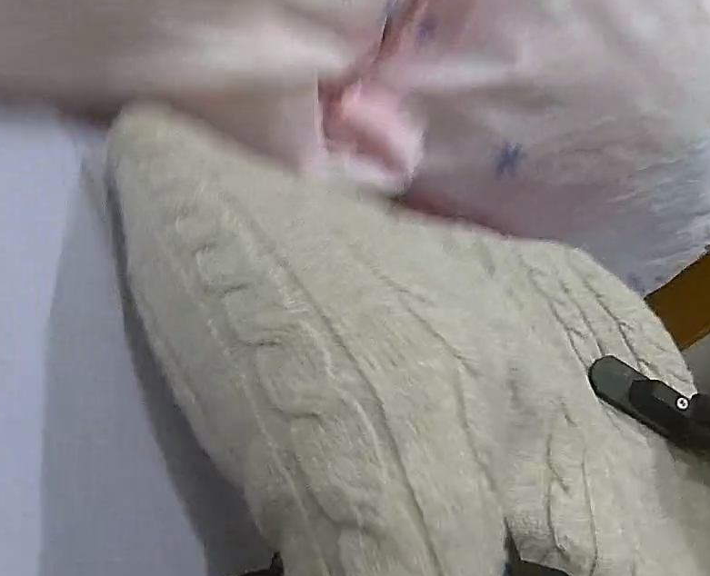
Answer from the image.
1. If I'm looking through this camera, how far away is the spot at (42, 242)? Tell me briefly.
The spot at (42, 242) has a depth from the camera of 16.4 cm.
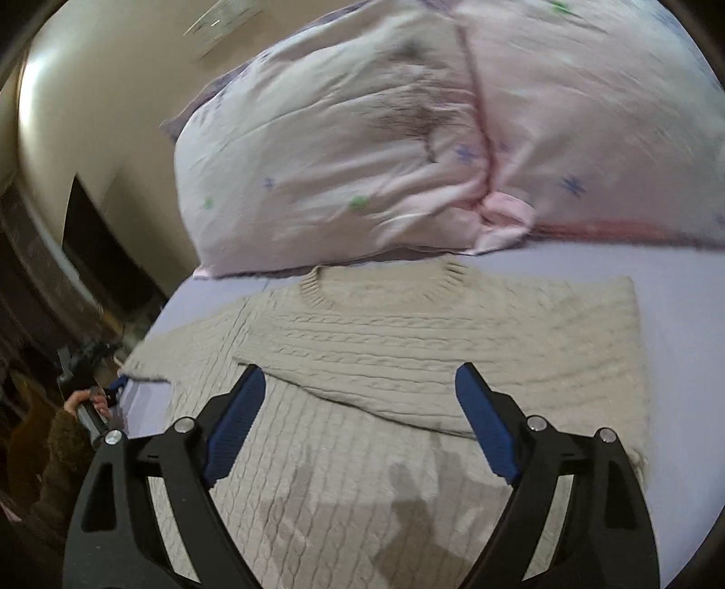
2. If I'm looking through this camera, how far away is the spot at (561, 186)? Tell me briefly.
The spot at (561, 186) has a depth from the camera of 20.7 cm.
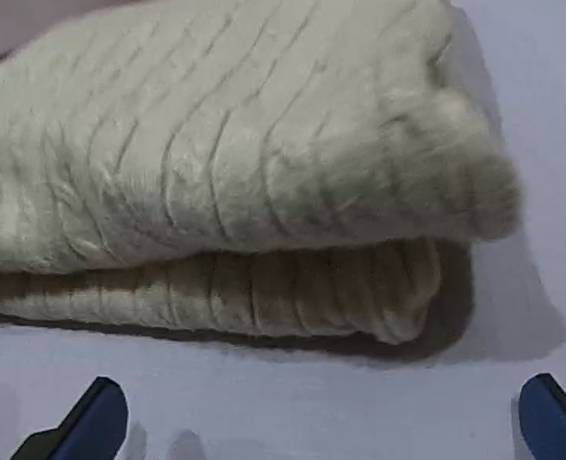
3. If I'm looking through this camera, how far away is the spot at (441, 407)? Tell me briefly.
The spot at (441, 407) has a depth from the camera of 10.5 cm.
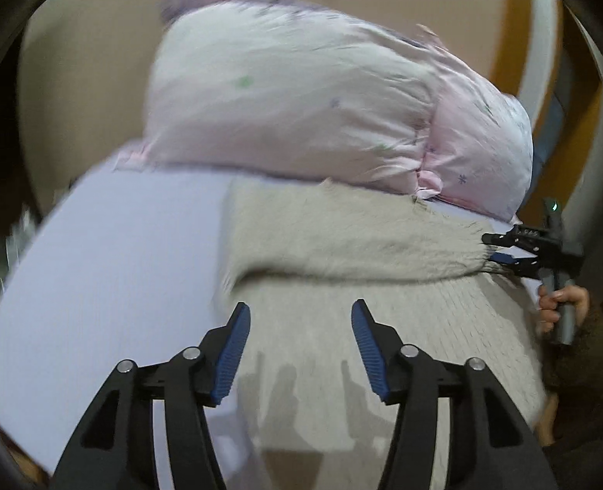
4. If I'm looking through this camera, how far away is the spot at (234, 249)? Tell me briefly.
The spot at (234, 249) has a depth from the camera of 22.7 cm.
